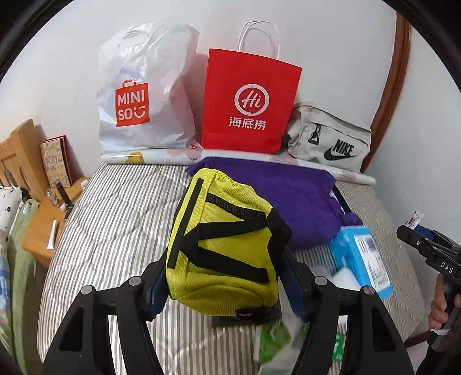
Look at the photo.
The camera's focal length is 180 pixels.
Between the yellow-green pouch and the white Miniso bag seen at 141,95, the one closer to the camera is the yellow-green pouch.
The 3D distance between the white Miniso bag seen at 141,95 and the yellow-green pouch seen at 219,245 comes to 14 inches.
